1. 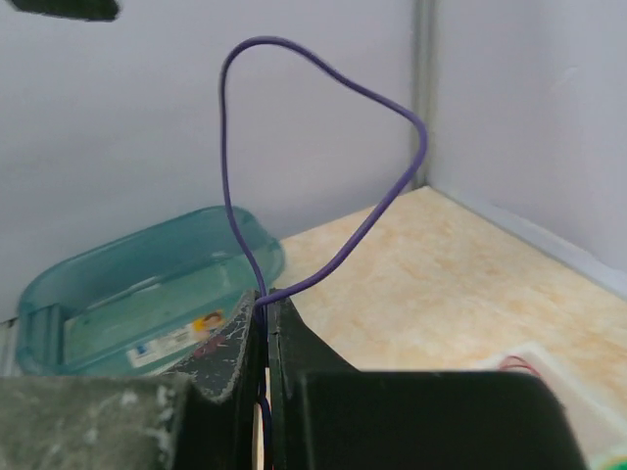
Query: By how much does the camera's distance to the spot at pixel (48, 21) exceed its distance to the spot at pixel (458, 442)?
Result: ~473 mm.
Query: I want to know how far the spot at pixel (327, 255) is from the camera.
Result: ~713 mm.
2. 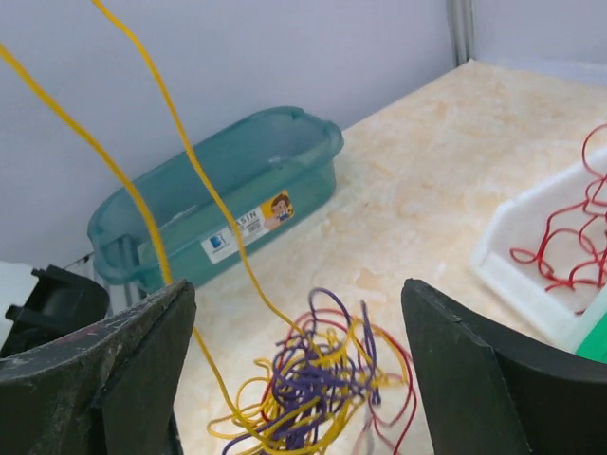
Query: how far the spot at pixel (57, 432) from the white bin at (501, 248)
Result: ~384 mm.
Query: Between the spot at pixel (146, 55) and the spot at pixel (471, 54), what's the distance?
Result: ~610 mm.
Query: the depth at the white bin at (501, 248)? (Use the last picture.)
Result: ~378 mm.
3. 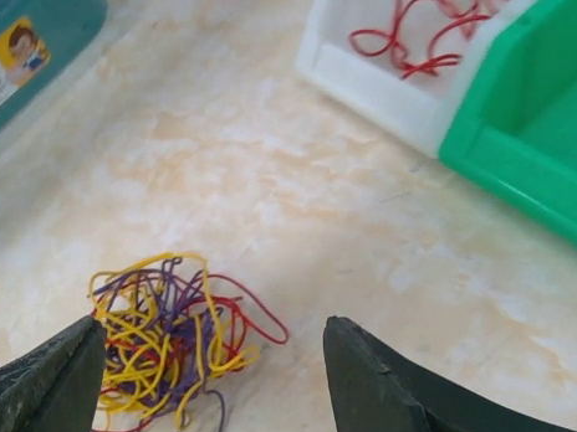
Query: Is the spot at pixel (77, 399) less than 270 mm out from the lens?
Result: Yep.
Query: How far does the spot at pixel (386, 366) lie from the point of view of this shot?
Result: ~104 mm.
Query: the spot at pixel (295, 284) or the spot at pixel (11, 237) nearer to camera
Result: The spot at pixel (295, 284).
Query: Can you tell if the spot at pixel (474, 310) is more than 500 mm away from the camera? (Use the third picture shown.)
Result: Nope.
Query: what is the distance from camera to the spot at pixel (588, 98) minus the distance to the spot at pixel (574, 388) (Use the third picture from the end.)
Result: ~172 mm.
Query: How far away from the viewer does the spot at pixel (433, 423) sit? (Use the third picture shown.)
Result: ~77 mm.
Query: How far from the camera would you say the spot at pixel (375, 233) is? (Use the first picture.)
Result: ~748 mm.
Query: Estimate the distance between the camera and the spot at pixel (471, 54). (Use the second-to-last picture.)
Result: ~808 mm.
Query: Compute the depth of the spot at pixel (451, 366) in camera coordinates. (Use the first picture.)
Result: ~511 mm.
